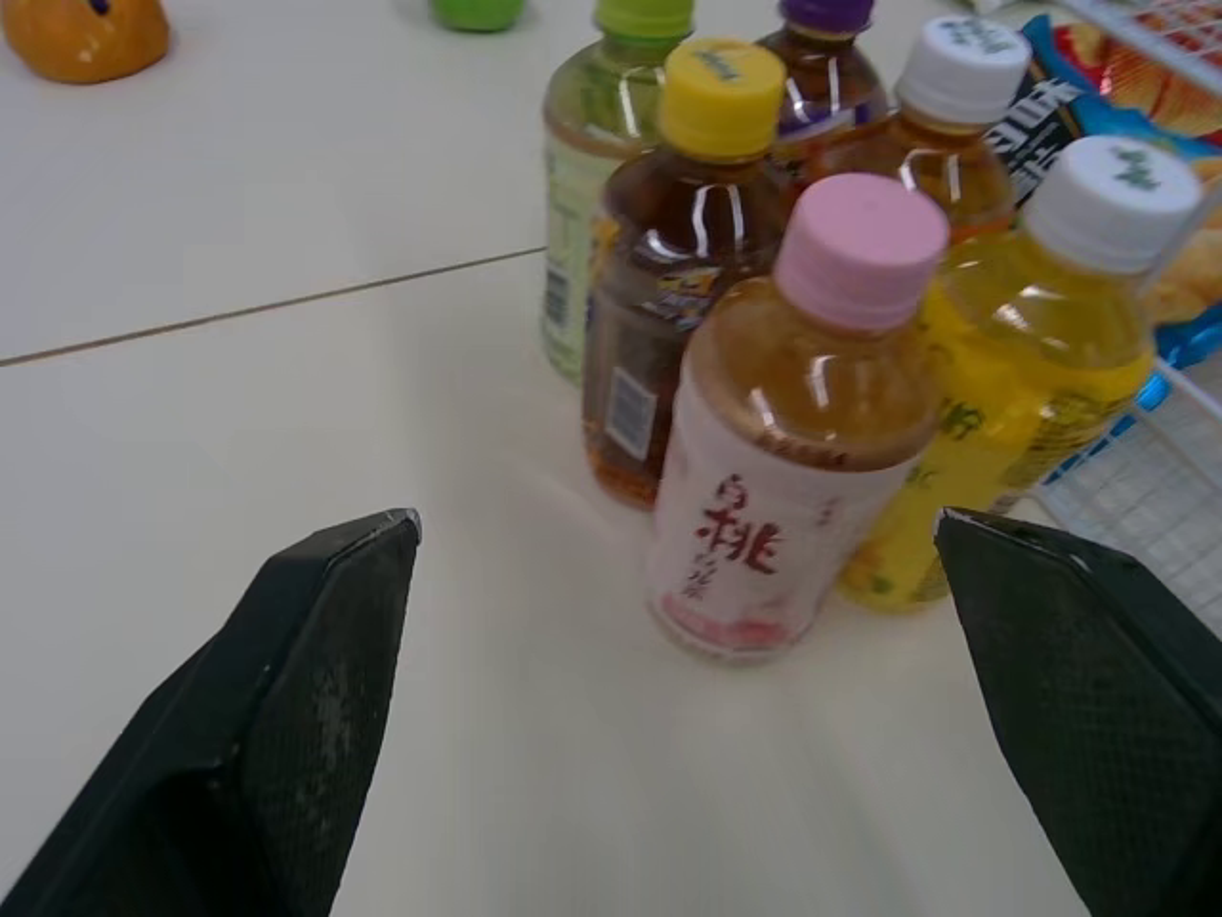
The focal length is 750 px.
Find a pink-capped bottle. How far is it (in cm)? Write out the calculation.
Location: (808, 396)
Endpoints: (689, 345), (901, 482)
Span in the image = sqrt((901 - 689)**2 + (482 - 345)**2) = 252 px
Physical span ~ 6.0 cm
Distance = focal length * physical span / span in the image = 750 * 6.0 / 252 = 17.9 cm
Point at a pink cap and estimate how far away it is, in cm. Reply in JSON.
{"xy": [863, 247], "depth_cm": 14.2}
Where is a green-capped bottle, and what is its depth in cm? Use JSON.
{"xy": [600, 109], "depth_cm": 23.5}
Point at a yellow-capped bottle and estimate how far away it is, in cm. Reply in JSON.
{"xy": [694, 214], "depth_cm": 19.6}
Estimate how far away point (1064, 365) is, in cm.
17.6
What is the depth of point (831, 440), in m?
0.165
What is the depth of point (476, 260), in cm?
36.7
